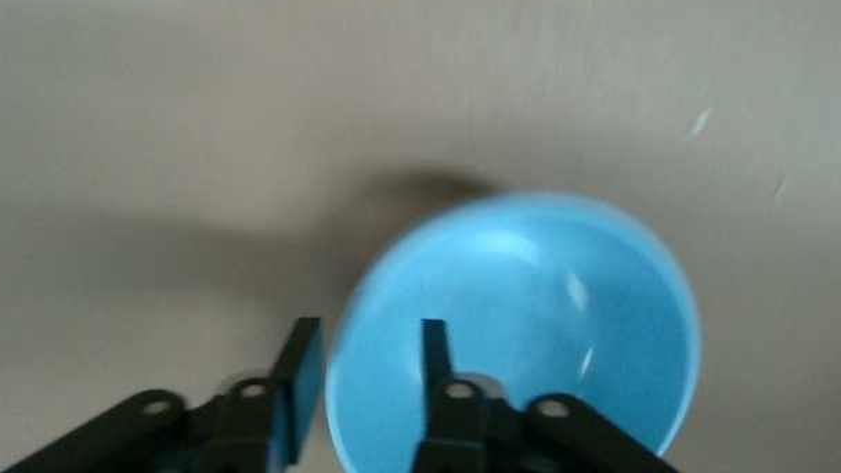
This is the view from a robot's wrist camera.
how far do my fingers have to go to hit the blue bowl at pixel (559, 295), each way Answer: right 73 millimeters, up 7 millimeters and forward 51 millimeters
